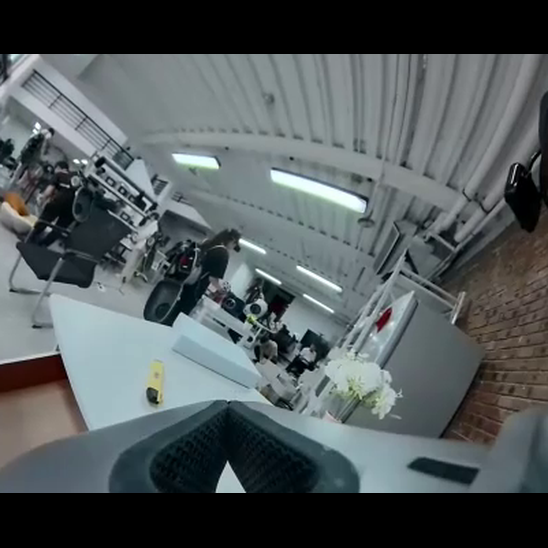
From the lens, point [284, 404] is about two hundred forty centimetres away.
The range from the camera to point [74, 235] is one hundred twenty-four centimetres.
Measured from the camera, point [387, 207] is two hundred sixty-one centimetres away.
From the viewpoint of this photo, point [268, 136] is two hundred fifty-three centimetres away.
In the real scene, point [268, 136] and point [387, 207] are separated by one hundred seventy-five centimetres, point to point.
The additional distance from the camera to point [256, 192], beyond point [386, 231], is one hundred five centimetres.
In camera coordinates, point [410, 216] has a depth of two hundred forty-eight centimetres.
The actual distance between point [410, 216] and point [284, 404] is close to two hundred eighty-five centimetres.
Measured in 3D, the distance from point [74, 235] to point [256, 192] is three hundred thirty-four centimetres.
